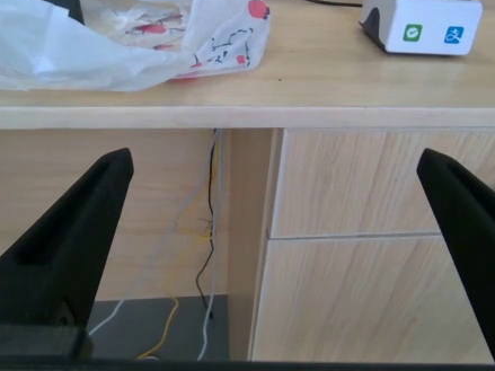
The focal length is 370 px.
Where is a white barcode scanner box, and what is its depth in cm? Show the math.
Location: (421, 17)
Edge pixels: (362, 10), (481, 15)
Apparent size = √((481 − 362)² + (15 − 10)²) = 119 px
Actual size ≈ 12.4 cm
Distance = focal length × actual size ÷ apparent size = 370 × 12.4 ÷ 119 = 38.6 cm
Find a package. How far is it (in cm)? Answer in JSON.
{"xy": [177, 19], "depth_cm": 38.2}
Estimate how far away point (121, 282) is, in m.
1.12
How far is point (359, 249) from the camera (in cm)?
41.1
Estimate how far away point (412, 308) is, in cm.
49.6
